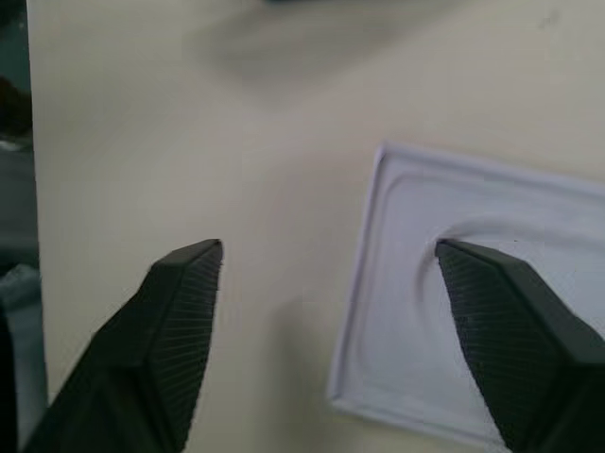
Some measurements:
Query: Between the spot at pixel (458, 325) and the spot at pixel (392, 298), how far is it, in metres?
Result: 0.045 metres
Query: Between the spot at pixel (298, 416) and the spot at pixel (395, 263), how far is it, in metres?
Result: 0.062 metres
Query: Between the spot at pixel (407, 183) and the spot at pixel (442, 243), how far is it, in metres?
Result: 0.053 metres
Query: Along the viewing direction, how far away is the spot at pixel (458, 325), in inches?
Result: 3.5 inches
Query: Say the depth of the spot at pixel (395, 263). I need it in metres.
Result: 0.137 metres
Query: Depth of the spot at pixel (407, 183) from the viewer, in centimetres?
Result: 14.8 centimetres
